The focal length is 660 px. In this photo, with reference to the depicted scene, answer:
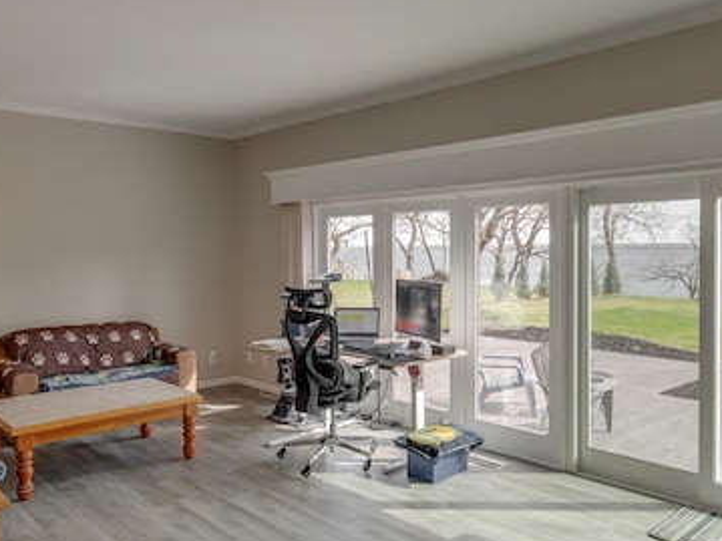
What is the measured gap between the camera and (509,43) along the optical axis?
3957 millimetres

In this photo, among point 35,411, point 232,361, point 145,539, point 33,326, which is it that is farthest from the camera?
point 232,361

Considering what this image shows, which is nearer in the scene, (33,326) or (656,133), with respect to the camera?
(656,133)

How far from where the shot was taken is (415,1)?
330cm

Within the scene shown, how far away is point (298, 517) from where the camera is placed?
3.64 m

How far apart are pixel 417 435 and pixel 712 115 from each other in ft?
8.36

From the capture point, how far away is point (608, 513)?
3.56 meters

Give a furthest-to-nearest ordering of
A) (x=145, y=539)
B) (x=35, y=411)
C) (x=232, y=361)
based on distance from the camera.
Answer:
1. (x=232, y=361)
2. (x=35, y=411)
3. (x=145, y=539)

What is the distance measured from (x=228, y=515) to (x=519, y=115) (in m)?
3.05

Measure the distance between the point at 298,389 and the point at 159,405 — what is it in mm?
963

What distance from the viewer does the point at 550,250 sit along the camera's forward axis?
430cm

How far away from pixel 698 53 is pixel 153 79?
11.6 ft

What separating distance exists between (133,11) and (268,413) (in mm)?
3593

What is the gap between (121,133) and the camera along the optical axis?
21.0ft

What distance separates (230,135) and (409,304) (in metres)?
3.03

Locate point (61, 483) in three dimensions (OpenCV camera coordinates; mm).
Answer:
(-1916, 1371, 4243)

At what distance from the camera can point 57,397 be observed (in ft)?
15.4

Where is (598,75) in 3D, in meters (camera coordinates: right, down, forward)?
(1.40, -1.15, 3.90)

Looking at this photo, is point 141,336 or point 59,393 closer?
point 59,393

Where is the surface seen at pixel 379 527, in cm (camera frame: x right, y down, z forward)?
(10, 139, 348)

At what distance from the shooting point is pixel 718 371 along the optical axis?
11.5 ft

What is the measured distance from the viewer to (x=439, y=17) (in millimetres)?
3524
